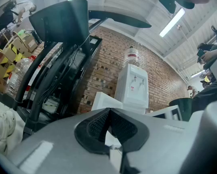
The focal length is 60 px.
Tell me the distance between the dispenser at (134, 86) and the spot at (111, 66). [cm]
about 58.4 centimeters

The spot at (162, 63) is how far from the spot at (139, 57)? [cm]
about 119.3 centimeters

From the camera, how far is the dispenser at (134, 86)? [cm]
about 59.6 centimeters

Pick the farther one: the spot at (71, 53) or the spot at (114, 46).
the spot at (114, 46)

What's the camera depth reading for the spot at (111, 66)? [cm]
about 100.9 centimeters

